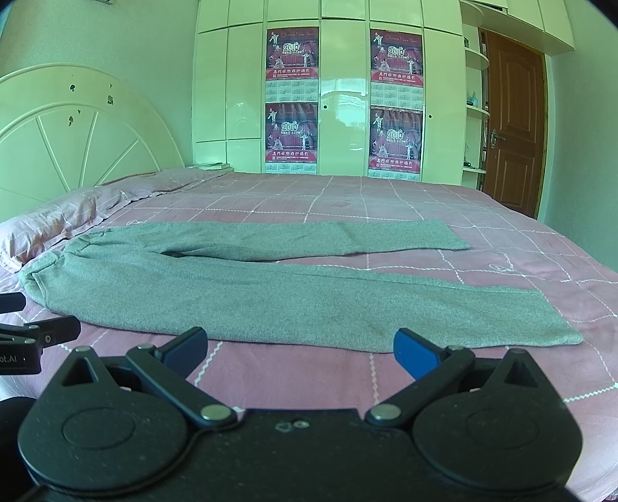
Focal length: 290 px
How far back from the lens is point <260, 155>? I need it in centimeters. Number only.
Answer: 209.2
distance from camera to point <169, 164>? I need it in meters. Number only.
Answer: 1.773
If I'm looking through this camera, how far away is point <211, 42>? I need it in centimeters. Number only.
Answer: 168.0
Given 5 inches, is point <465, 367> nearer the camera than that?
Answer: Yes
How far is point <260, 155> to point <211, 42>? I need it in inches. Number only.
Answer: 41.2
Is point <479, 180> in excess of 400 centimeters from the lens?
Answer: No
